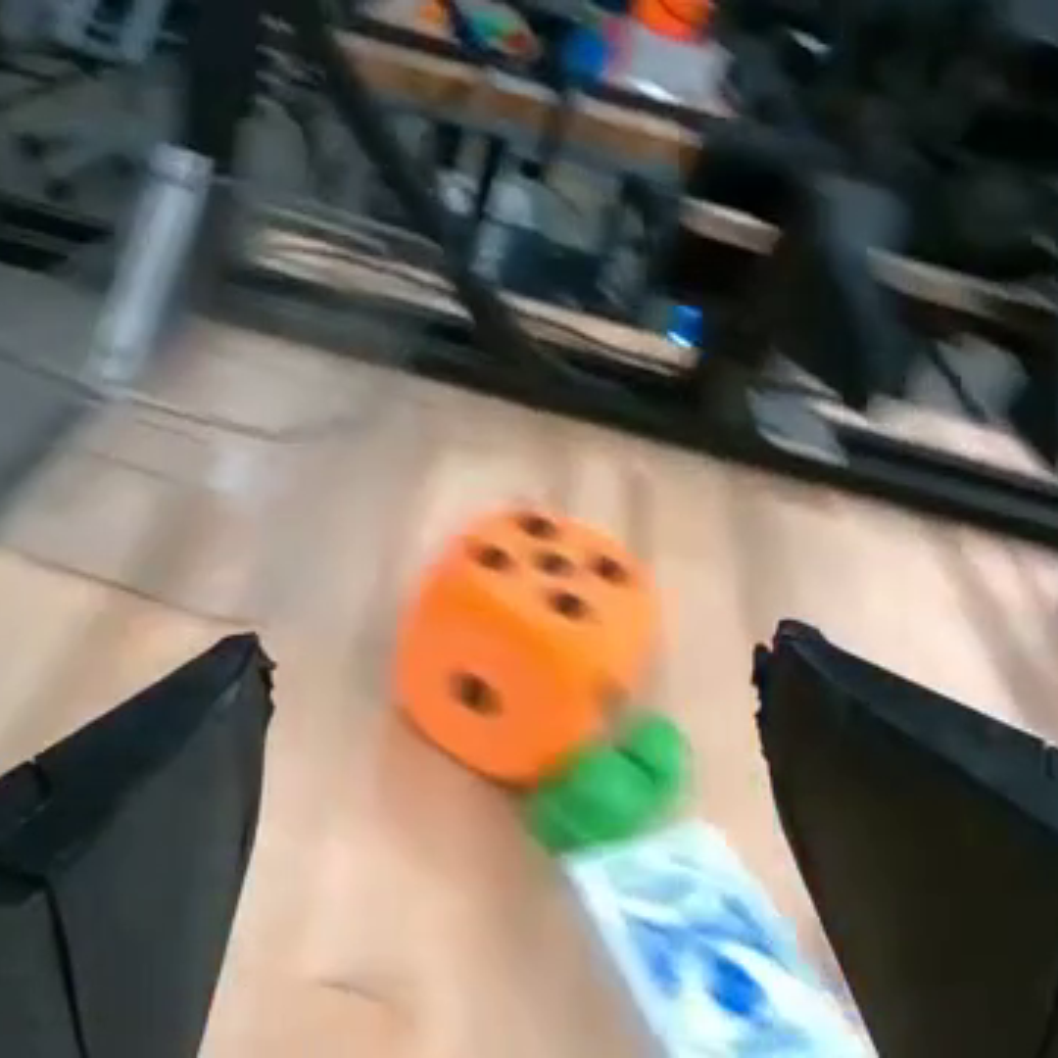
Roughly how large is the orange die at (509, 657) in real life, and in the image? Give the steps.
True size ≈ 10.8 cm
Endpoints: (439, 746), (608, 535)
Size in the image = √((608 - 439)² + (746 - 535)²) = 270 px
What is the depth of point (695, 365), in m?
0.64
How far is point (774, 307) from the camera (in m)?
0.32
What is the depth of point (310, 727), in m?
0.38
